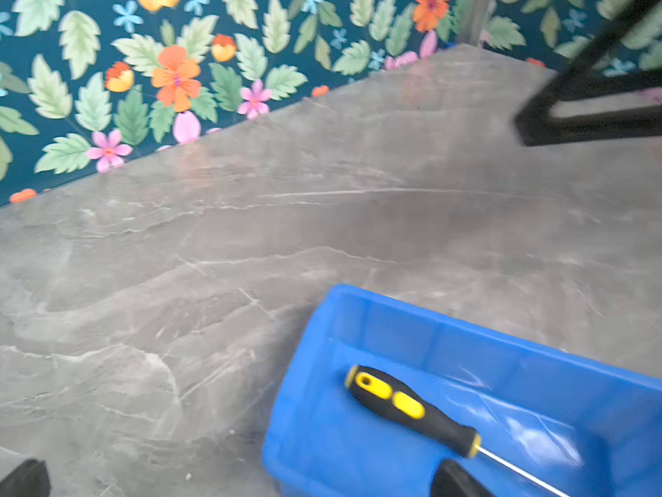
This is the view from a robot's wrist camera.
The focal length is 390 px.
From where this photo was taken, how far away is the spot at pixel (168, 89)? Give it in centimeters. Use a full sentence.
The z-distance from the camera to the spot at pixel (168, 89) is 52.4 centimeters.

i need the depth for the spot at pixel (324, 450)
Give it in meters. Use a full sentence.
In camera coordinates, the spot at pixel (324, 450) has a depth of 0.261 meters.

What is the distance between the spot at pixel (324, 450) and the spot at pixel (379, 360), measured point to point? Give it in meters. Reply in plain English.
Straight-line distance, the spot at pixel (324, 450) to the spot at pixel (379, 360): 0.075 meters.

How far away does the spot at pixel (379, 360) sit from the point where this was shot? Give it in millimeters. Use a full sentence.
The z-distance from the camera to the spot at pixel (379, 360) is 305 millimeters.

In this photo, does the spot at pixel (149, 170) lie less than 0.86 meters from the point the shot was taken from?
Yes.

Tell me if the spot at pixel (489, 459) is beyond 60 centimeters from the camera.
No.

